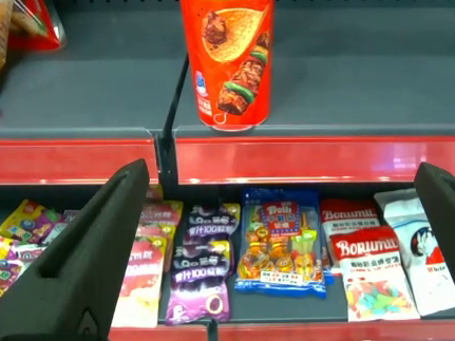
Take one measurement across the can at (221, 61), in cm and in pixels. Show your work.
Physical span ≈ 6.0 cm
Endpoints: (190, 61), (270, 61)
Span in the image = 270 - 190 = 80 px
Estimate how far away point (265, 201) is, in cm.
71.7
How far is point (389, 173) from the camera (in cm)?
29.7
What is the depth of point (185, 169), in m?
0.294
